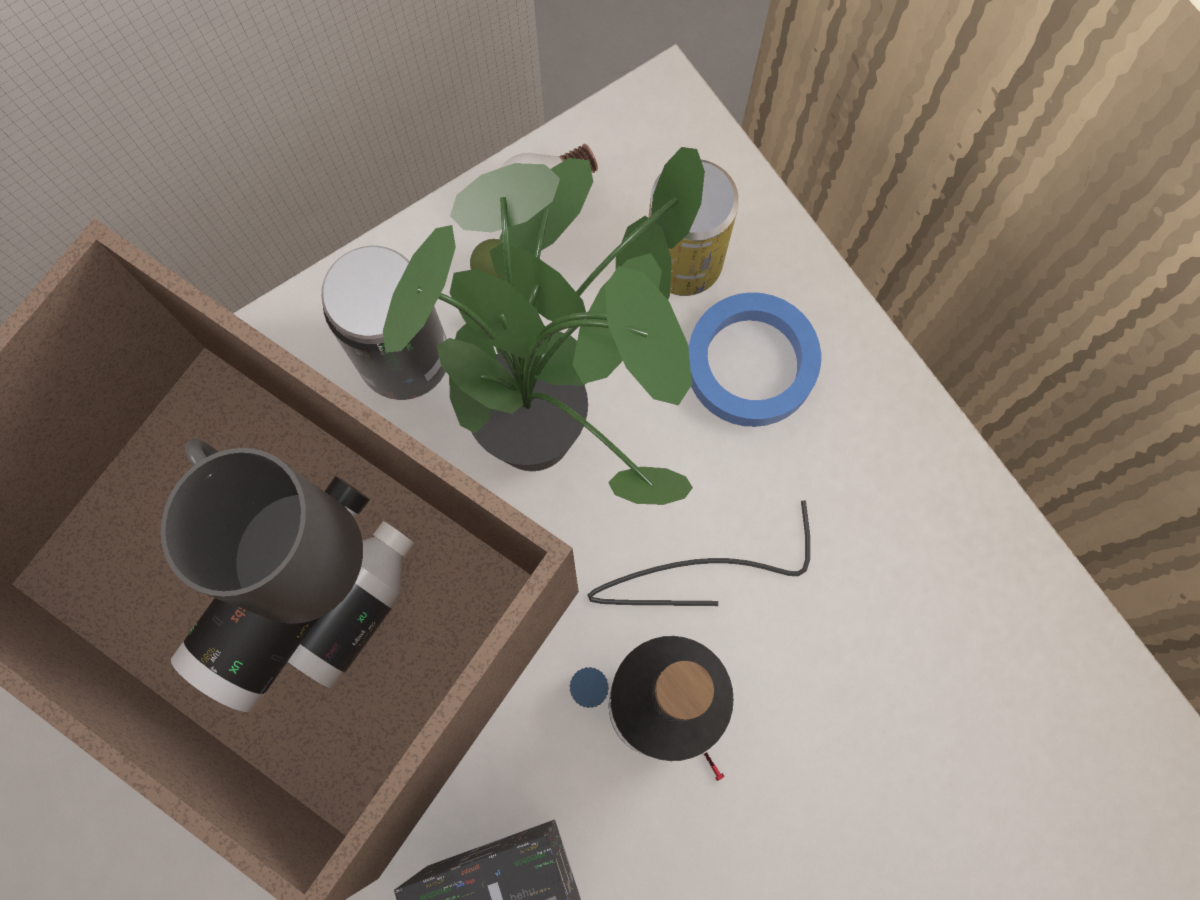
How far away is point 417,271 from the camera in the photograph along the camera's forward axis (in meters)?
0.683

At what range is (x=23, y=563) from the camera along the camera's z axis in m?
0.927

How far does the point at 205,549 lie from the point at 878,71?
26.72 inches

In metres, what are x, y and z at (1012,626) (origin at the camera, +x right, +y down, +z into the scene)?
(0.323, 0.138, 0.926)

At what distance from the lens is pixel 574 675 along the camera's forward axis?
89.2 cm

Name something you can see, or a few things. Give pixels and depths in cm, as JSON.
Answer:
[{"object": "mug", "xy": [255, 532], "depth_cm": 81.1}]

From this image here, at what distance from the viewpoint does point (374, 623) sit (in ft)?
2.899

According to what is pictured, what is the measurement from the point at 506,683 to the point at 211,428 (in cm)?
32.7

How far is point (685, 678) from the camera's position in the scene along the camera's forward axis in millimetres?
621

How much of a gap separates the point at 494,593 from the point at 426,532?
0.073 metres

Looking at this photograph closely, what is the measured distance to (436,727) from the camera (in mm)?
693

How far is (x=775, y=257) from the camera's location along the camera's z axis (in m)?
1.000

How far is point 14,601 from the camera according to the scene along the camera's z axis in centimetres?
87.9

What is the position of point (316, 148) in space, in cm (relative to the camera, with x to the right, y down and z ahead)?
(-32.6, -34.7, 136.2)

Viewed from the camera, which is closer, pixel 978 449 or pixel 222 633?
pixel 222 633

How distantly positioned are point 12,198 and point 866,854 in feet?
3.166

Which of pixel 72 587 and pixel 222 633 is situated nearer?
pixel 222 633

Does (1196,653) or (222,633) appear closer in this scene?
(222,633)
